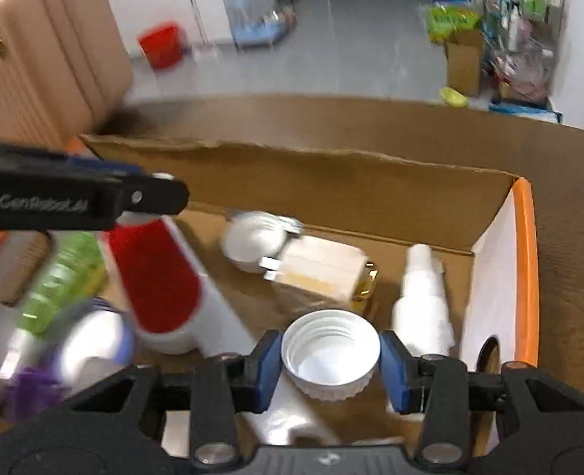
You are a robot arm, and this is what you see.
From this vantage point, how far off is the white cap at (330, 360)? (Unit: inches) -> 5.4 inches
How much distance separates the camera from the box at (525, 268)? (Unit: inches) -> 5.4 inches
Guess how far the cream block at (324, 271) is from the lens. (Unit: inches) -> 7.5 inches
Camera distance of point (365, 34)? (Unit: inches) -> 94.3 inches
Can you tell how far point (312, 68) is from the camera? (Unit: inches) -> 83.7 inches
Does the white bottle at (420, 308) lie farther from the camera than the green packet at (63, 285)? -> no
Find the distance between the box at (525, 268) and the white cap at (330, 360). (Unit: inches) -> 3.5 inches
